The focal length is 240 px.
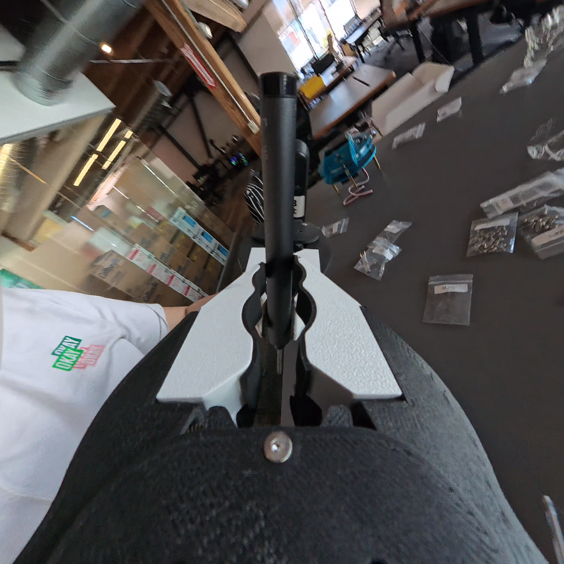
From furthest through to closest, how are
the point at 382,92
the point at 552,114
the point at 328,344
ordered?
the point at 382,92 → the point at 552,114 → the point at 328,344

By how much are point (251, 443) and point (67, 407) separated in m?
0.316

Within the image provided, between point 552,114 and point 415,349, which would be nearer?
point 415,349

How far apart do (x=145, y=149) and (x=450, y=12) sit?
12.269ft

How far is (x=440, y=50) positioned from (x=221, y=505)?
457.5 cm

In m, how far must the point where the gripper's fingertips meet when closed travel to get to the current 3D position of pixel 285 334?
0.050

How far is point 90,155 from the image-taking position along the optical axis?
351.6 cm

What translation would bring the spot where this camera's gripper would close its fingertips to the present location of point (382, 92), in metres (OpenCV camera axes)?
(0.851, -1.588, 1.845)

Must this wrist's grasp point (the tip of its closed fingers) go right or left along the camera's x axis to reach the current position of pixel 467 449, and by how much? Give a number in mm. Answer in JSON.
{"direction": "right", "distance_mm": 43}

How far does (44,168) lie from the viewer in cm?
322.1

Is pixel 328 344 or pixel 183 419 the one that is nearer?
pixel 183 419

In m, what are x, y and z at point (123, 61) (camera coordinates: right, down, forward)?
(-2.391, -3.336, 3.576)

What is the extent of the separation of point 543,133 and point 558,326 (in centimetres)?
27.9

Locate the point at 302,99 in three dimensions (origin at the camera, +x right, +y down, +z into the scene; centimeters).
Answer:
(31.1, -277.4, 360.2)

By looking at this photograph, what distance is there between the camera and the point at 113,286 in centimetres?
228.0

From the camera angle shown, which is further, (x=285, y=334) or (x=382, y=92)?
(x=382, y=92)

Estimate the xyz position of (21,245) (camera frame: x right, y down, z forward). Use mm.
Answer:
(-4247, -592, 3859)

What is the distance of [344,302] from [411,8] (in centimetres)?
453.2

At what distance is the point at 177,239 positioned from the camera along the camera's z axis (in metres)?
3.227

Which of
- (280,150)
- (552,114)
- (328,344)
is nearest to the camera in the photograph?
(328,344)

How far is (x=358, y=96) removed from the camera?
2054 millimetres

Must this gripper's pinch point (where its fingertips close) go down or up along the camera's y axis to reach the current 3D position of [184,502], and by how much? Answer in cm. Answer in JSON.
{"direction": "down", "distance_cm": 5.3}

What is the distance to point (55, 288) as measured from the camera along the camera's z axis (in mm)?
1919

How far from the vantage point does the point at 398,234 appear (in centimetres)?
36.1

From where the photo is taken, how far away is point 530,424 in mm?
168

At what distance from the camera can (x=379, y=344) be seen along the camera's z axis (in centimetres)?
7.9

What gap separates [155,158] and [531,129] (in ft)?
13.943
